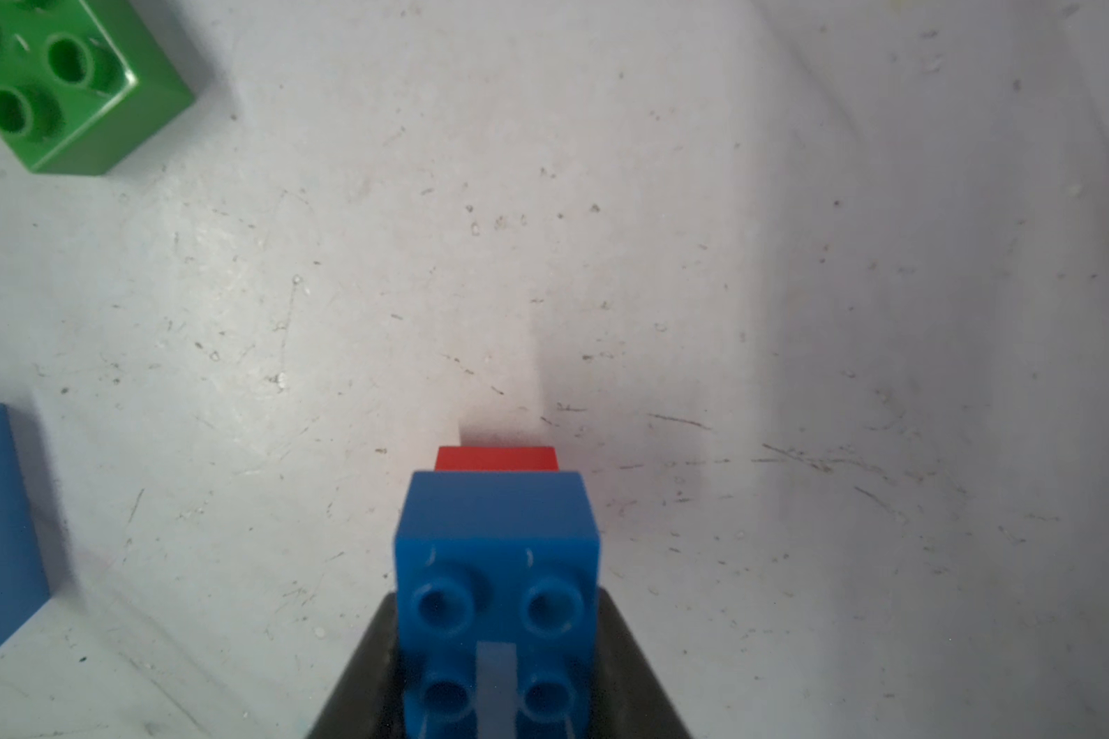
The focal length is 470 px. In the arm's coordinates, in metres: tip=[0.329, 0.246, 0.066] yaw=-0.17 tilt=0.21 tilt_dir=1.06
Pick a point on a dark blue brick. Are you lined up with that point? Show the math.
Dark blue brick: at (495, 557)
Going straight down, the gripper lands at: (494, 618)
Error right in the image ~ -0.001 m
Error up in the image ~ 0.025 m
Image right, in the arm's axes = (cos(yaw), sin(yaw)) = (cos(-0.17), sin(-0.17)) = (0.986, -0.169)
Image up, in the arm's axes = (-sin(yaw), cos(yaw)) = (0.169, 0.986)
Move = error right * image right + error up * image up = -0.001 * (0.986, -0.169) + 0.025 * (0.169, 0.986) = (0.003, 0.025) m
Target = tip + move = (0.329, 0.246) + (0.003, 0.025) = (0.332, 0.271) m
Distance to move = sqrt(0.003**2 + 0.025**2) = 0.025 m
Lined up (within 0.02 m)? 0.025 >= 0.02, so no
